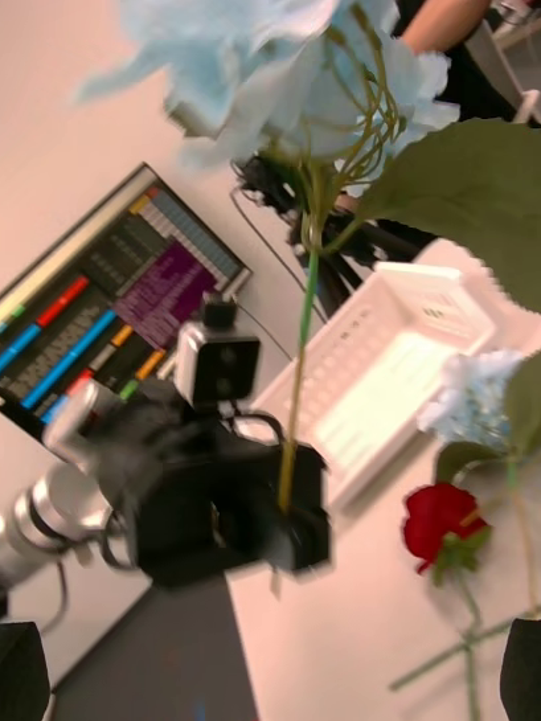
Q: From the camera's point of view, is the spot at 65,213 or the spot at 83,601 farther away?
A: The spot at 83,601 is the more distant one.
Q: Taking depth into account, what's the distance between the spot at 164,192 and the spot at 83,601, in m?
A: Straight line: 2.04 meters.
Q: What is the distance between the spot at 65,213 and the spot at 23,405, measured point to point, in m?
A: Somewhere around 0.84 meters.
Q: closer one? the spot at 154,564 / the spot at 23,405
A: The spot at 154,564 is closer to the camera.
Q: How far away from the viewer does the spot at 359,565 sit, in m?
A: Roughly 0.60 meters from the viewpoint.
